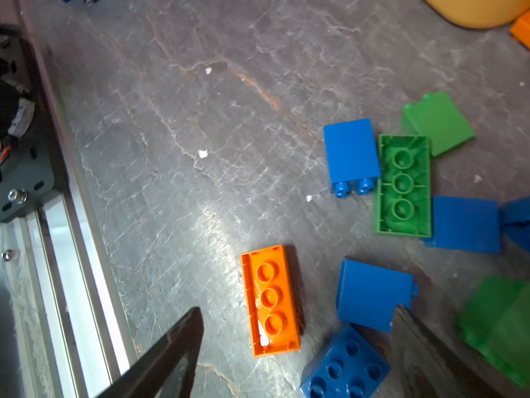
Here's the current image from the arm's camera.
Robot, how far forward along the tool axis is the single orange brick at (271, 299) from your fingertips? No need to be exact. 47 millimetres
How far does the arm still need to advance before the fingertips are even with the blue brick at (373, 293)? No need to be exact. 28 millimetres
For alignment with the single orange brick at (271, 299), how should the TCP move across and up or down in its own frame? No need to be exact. 14 millimetres to the left, 45 millimetres down
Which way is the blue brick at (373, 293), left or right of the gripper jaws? right
